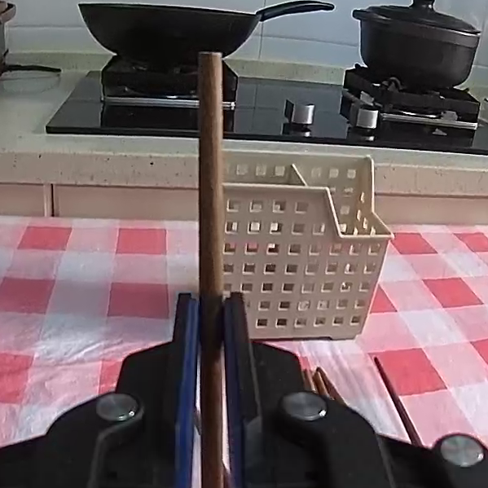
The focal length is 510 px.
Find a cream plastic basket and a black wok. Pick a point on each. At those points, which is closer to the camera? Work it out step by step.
Cream plastic basket: pixel (308, 270), depth ≈ 39.6 cm
Black wok: pixel (165, 30), depth ≈ 71.8 cm
Compare the depths: 39.6 < 71.8
Closer: cream plastic basket
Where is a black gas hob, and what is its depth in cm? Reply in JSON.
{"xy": [296, 116], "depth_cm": 69.5}
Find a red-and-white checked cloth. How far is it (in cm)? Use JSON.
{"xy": [19, 303], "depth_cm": 44.0}
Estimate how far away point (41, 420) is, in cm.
31.4
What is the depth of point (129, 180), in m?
0.577
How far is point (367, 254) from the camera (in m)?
0.391
